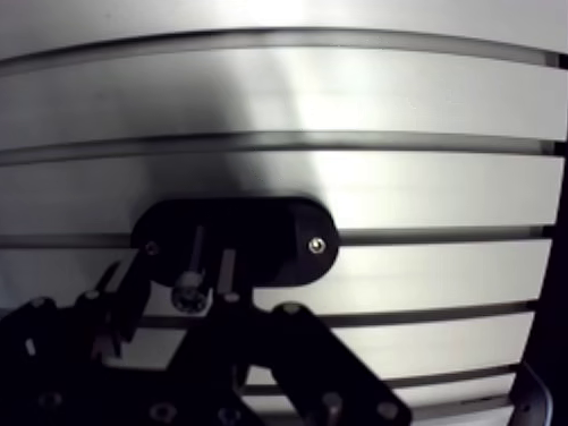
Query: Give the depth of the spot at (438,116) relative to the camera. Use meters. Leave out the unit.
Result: 0.204
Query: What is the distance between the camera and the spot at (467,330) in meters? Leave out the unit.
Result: 0.244
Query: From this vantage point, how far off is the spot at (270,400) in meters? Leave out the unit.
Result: 0.254
